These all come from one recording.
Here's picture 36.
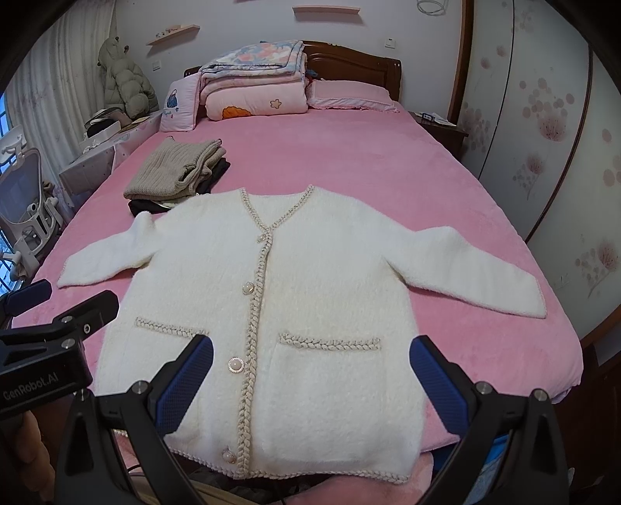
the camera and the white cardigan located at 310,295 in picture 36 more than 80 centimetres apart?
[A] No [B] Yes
A
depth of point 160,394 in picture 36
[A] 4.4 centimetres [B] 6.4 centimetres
B
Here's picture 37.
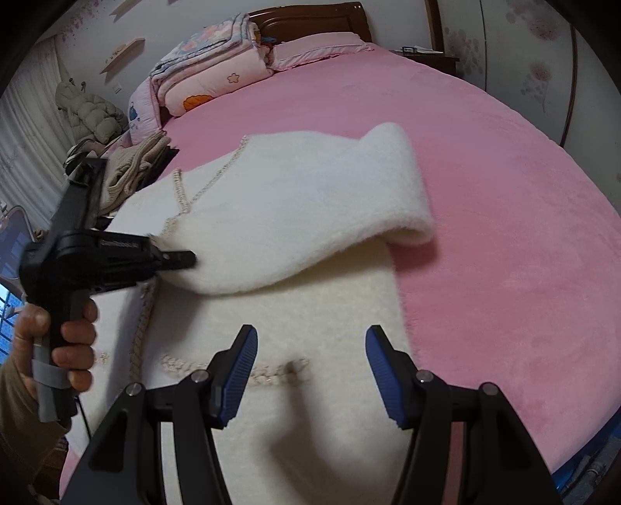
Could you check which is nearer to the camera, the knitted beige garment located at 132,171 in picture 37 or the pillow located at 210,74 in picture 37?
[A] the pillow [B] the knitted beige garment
B
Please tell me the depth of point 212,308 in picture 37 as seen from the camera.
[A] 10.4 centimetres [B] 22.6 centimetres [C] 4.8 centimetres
B
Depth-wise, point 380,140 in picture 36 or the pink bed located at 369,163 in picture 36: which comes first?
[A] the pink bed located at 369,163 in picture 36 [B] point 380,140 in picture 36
A
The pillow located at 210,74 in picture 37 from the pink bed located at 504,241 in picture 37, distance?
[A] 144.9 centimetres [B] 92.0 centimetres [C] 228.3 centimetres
A
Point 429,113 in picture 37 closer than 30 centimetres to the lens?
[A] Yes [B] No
B
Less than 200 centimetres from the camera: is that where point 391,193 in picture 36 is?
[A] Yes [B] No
A
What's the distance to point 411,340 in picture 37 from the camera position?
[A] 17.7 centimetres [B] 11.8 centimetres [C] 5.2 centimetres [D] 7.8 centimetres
A
